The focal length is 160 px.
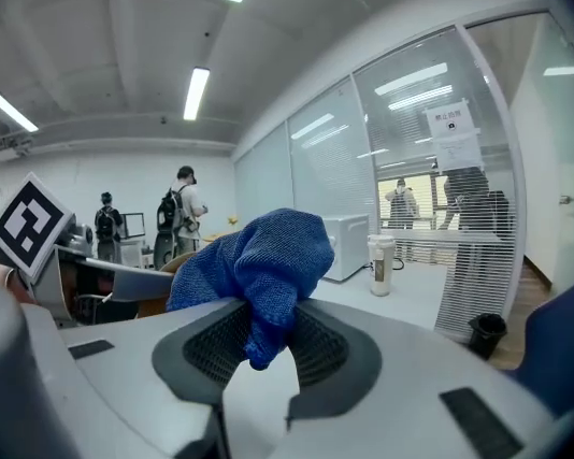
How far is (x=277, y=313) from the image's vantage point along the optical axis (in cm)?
8.9

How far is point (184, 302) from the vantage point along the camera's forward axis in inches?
4.10

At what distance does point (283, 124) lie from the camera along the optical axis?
6.695ft

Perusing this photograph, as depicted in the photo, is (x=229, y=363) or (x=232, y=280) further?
(x=232, y=280)

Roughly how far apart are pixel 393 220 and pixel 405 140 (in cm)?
63.3

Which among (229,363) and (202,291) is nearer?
(229,363)

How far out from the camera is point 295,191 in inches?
80.47

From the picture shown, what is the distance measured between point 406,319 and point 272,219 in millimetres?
477

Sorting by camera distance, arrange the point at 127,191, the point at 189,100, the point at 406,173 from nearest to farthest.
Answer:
the point at 406,173 < the point at 189,100 < the point at 127,191

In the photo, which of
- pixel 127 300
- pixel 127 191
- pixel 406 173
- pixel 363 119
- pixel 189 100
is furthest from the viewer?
pixel 127 191

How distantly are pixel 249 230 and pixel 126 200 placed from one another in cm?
374.2

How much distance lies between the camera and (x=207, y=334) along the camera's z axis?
0.206ft

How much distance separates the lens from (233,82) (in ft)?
6.642

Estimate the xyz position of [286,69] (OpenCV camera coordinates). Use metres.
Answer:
(0.050, -2.307, 1.741)

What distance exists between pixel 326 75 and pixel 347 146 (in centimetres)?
91.5

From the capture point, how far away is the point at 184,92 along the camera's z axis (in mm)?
1998

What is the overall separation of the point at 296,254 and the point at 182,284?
0.089 metres

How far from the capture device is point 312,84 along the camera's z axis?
1.514 metres

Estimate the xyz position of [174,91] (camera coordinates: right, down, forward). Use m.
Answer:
(-1.949, -2.430, 1.904)

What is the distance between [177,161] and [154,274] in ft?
12.189

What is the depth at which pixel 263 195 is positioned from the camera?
8.641ft

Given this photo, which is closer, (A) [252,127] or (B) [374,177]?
(B) [374,177]

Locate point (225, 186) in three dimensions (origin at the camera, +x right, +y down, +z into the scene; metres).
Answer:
(-1.404, -0.976, 3.459)
